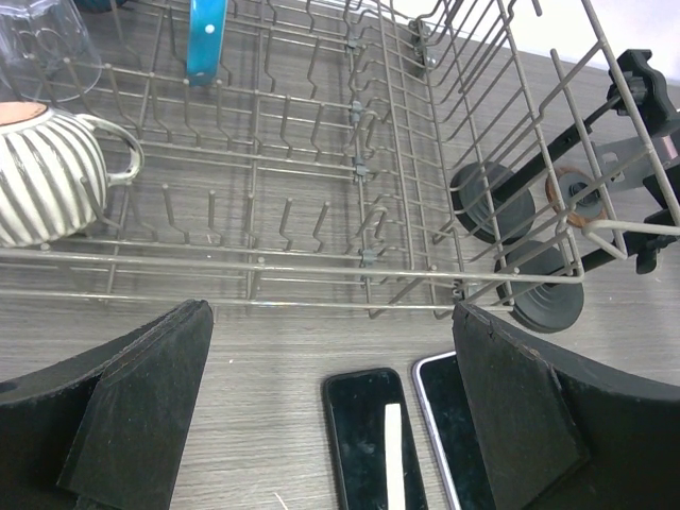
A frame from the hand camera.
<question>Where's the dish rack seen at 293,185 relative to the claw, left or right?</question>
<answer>left</answer>
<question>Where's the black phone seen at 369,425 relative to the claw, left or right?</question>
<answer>right</answer>
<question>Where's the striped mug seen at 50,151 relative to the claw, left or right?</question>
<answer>left</answer>
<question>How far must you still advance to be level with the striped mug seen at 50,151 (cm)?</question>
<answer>13.6</answer>
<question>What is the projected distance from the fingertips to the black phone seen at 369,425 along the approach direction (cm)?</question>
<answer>3.9</answer>
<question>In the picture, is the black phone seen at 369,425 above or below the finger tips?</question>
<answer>below</answer>
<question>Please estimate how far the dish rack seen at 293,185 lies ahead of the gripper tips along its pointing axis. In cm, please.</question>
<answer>26.3</answer>
